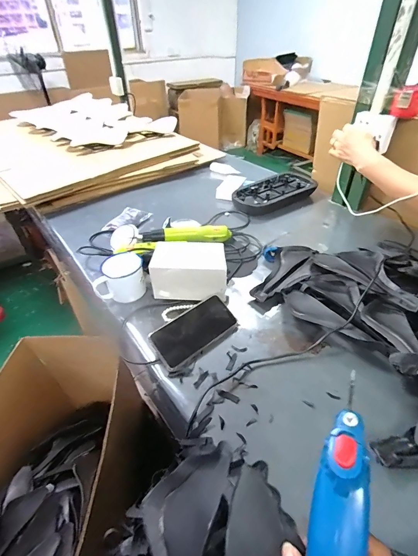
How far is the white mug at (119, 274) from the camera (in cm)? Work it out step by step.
Edge pixels: (92, 284), (146, 284)
Physical span parallel to the image plane: about 11.7 cm
Span in the image = 146 - 92 = 54 px
Focal length: about 300 px
Depth = focal length * physical span / span in the image = 300 * 11.7 / 54 = 65.0 cm
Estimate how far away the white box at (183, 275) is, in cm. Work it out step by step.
Edge pixels: (148, 271), (226, 271)
Physical span parallel to the image plane: about 17.0 cm
Span in the image = 226 - 148 = 78 px
Depth = focal length * physical span / span in the image = 300 * 17.0 / 78 = 65.4 cm
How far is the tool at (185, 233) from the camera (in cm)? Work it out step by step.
Edge pixels: (139, 235), (232, 234)
Physical span parallel to the image plane: about 24.3 cm
Span in the image = sqrt((232 - 139)^2 + (235 - 234)^2) = 93 px
Depth = focal length * physical span / span in the image = 300 * 24.3 / 93 = 78.4 cm
